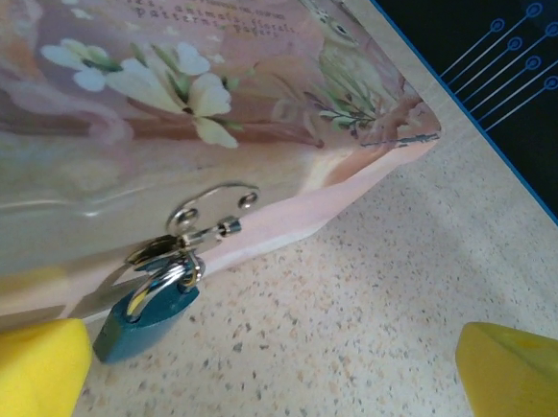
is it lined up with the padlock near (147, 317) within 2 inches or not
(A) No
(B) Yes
B
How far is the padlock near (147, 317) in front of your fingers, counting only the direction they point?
0.2 inches
